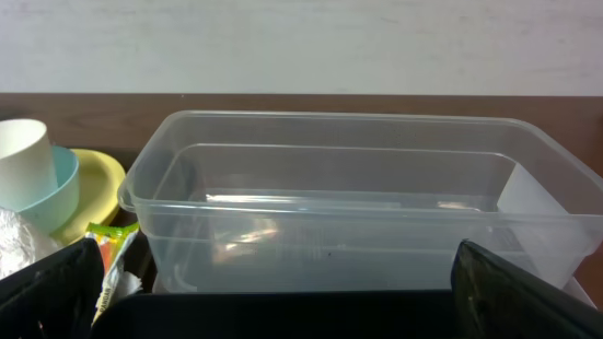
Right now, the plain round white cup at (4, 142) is 34.3 cm from the gripper tips.
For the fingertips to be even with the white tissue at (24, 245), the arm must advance 12.2 cm.
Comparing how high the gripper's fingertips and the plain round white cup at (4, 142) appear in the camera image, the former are lower.
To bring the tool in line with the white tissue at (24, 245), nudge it left.
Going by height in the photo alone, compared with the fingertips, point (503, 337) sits lower.
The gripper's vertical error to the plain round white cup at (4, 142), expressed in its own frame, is 6.6 cm down.
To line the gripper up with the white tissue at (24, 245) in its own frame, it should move 17.5 cm left and 9.8 cm down.
